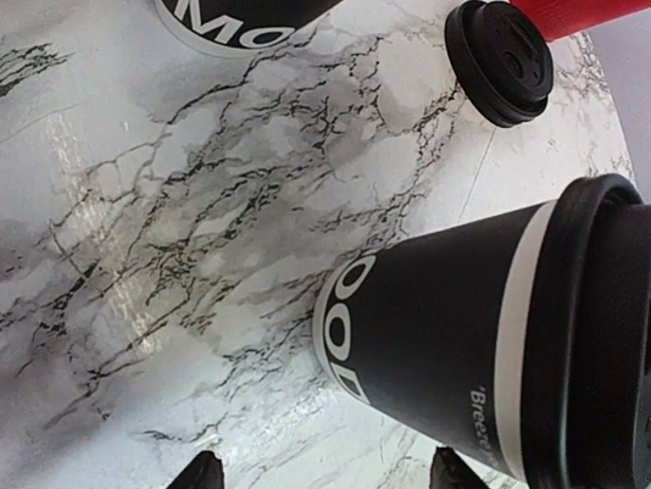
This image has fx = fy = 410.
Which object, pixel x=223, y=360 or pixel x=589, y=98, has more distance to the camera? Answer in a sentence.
The more distant is pixel x=589, y=98.
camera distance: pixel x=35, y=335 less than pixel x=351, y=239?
Yes
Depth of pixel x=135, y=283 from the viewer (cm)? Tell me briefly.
12.5 cm, roughly.
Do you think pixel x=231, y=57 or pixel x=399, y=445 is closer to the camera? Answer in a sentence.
Pixel x=231, y=57 sits closer.
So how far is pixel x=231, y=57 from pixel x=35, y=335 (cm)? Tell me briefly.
~12.4 cm
